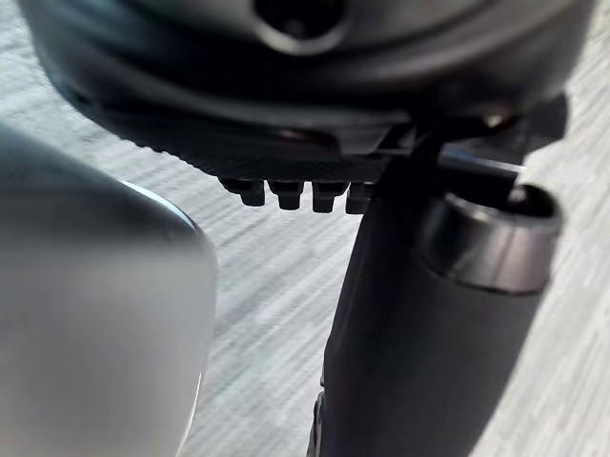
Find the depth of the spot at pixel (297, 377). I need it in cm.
60.9cm
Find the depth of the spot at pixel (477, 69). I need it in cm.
4.3cm
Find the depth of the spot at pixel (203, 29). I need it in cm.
3.8cm
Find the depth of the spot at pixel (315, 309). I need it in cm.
63.6cm
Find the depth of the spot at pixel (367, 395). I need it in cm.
5.8cm
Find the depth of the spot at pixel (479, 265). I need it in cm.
4.5cm
